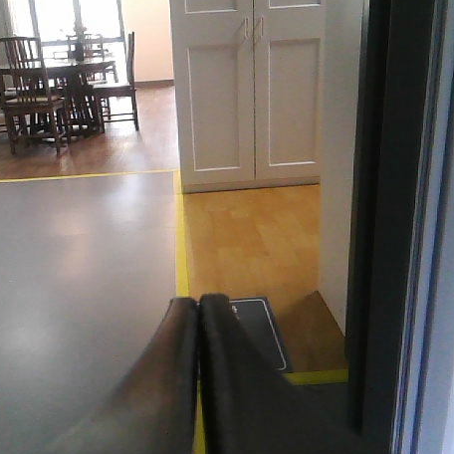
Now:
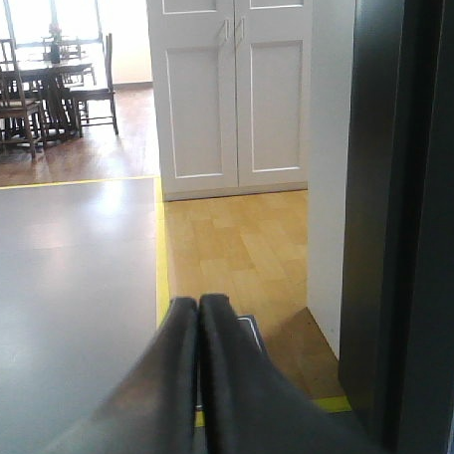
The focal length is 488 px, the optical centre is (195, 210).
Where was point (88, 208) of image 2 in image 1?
[109, 199]
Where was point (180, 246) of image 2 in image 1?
[198, 234]
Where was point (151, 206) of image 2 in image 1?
[171, 197]
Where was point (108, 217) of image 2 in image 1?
[128, 207]
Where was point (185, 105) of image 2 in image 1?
[205, 100]
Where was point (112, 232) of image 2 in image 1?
[133, 221]
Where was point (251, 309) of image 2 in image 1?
[265, 291]
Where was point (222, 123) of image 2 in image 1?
[240, 119]
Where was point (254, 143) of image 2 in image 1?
[270, 138]
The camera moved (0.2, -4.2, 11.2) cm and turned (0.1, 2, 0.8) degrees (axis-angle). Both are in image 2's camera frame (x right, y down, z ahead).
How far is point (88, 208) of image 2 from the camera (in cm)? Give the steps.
In image 1: (109, 199)
Lens distortion: small
Without the rotation = (109, 199) rotated by (-0.1, -2, -0.8) degrees = (91, 201)
Disparity in y = 201 - 208 = -7 px, too small to triangulate
Estimated depth ≈ 267.2 cm
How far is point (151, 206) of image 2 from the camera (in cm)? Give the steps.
In image 1: (171, 197)
Lens distortion: small
Without the rotation = (171, 197) rotated by (-0.1, -2, -0.8) degrees = (154, 198)
Disparity in y = 198 - 206 = -8 px, too small to triangulate
Estimated depth ≈ 262.0 cm
